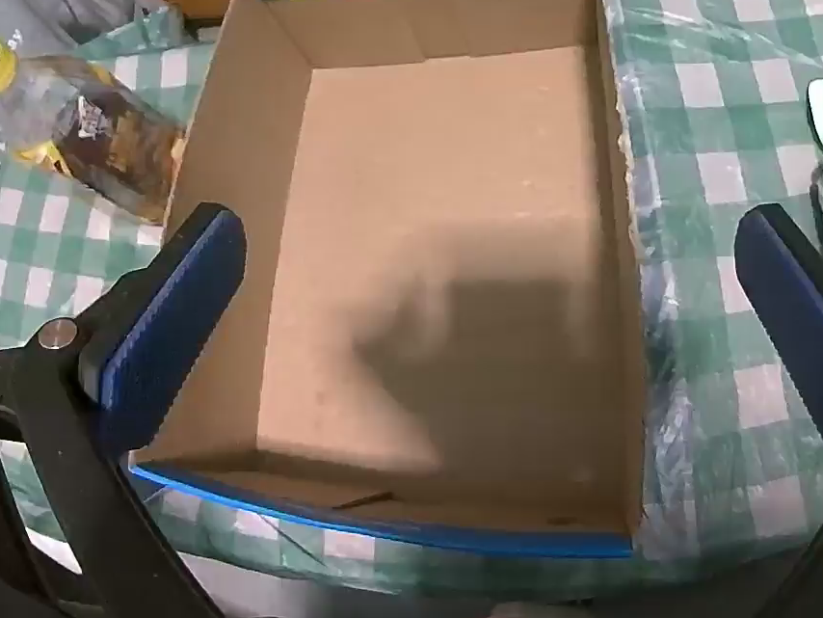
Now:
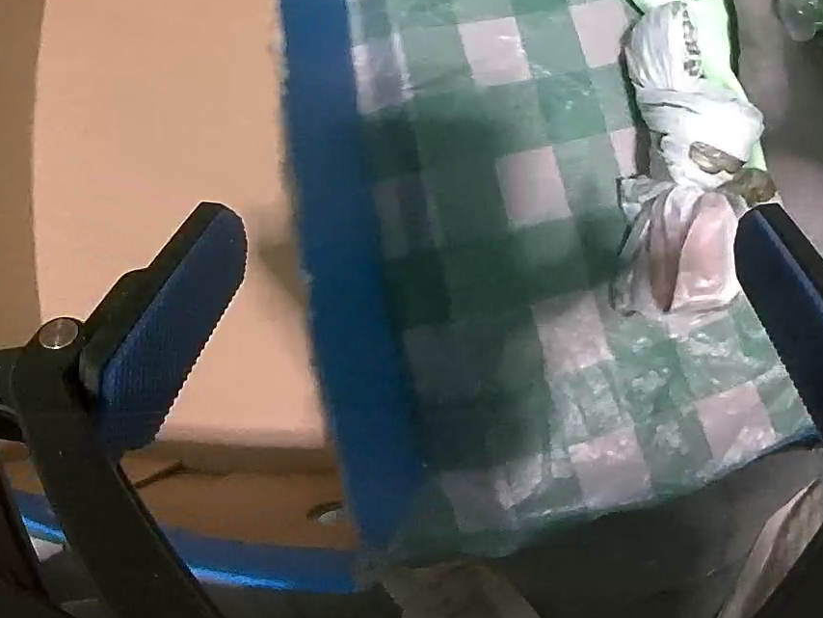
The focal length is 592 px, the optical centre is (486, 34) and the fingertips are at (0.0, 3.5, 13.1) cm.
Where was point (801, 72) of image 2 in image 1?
out of view
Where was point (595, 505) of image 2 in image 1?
[762, 536]
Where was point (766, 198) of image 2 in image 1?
out of view
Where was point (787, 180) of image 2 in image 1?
out of view
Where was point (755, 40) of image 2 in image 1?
out of view
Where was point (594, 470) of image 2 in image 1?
[764, 508]
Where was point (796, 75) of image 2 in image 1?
out of view
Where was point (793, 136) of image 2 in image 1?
out of view
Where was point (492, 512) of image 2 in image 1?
[679, 540]
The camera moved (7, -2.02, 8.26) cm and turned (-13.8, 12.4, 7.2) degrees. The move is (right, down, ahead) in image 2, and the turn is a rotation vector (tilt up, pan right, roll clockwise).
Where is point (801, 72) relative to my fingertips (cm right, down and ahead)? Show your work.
Same point in image 1: out of view, so can't triangulate
Depth ≈ 25.4 cm
Right of the camera ≈ 15.0 cm
Down from the camera ≈ 1.8 cm
Offset = (right, down, depth) - fingertips = (15.0, 1.8, 25.4) - (0.0, 3.5, 13.1) = (15.0, -1.7, 12.3) cm
Between the fingers? no
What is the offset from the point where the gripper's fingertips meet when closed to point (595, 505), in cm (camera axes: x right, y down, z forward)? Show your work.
Same point in image 1: (762, 536)
Lens distortion: too large to triangulate
Depth ≈ 19.3 cm
Right of the camera ≈ 4.7 cm
Down from the camera ≈ 20.4 cm
Offset = (right, down, depth) - fingertips = (4.7, 20.4, 19.3) - (0.0, 3.5, 13.1) = (4.7, 16.9, 6.2) cm
Between the fingers? no
